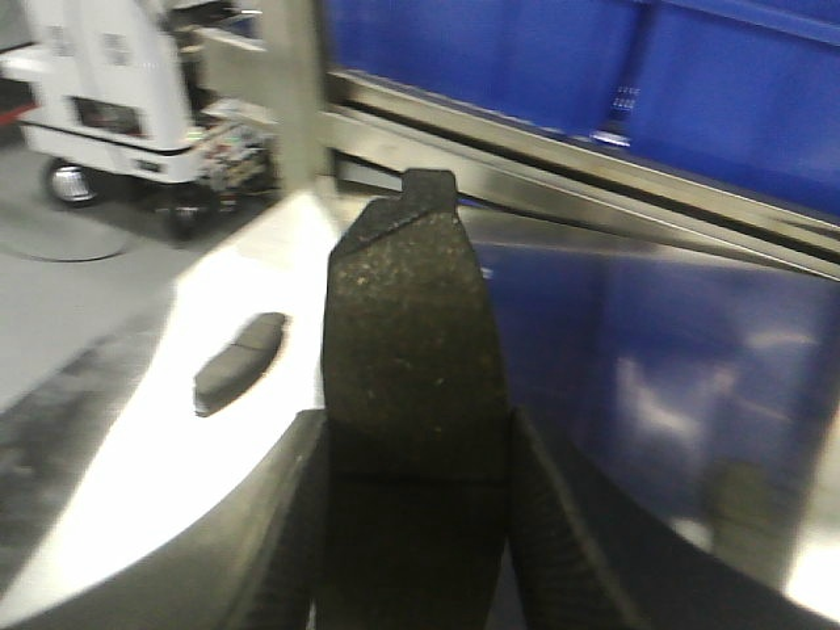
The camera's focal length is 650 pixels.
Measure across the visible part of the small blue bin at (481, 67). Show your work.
True size ~ 32.9 cm
Edge pixels: (351, 67), (624, 67)
Size in pixels = 624 - 351 = 273 px
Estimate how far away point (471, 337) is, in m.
0.113
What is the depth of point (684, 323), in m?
0.501
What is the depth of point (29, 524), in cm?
33.9
